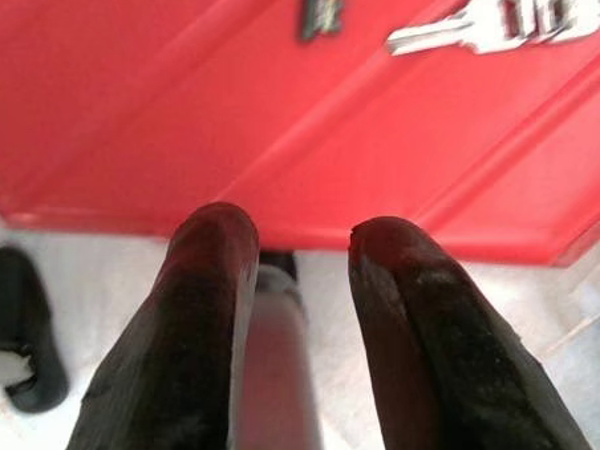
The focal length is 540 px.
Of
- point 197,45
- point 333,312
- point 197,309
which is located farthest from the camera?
point 333,312

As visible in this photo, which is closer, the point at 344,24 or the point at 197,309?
the point at 197,309

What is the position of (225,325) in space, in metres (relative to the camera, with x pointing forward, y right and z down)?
(0.067, -0.010, 0.012)

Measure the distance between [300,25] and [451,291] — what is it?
0.136 m

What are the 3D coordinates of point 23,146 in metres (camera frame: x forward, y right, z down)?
(0.185, -0.099, -0.028)

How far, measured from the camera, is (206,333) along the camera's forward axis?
63mm

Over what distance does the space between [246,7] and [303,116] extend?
0.042 metres

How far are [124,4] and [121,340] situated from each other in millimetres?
150

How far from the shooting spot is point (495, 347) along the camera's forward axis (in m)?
0.063

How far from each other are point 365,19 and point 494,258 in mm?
97

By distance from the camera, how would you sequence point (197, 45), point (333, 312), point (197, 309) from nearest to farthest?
point (197, 309), point (197, 45), point (333, 312)

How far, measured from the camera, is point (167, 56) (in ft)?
0.594

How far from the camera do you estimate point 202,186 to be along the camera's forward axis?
18.7 cm

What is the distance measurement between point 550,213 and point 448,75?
0.061m

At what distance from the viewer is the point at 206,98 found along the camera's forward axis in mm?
183

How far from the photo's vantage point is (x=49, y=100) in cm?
18.3

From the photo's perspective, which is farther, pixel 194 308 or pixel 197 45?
pixel 197 45

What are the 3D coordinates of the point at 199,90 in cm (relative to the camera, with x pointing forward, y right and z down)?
(18.3, -3.5, -4.7)

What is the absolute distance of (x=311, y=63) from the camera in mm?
183

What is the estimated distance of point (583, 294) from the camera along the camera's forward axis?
0.609m

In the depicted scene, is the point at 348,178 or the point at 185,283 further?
the point at 348,178

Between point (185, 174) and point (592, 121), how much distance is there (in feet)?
0.475

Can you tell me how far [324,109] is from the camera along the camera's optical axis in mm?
185
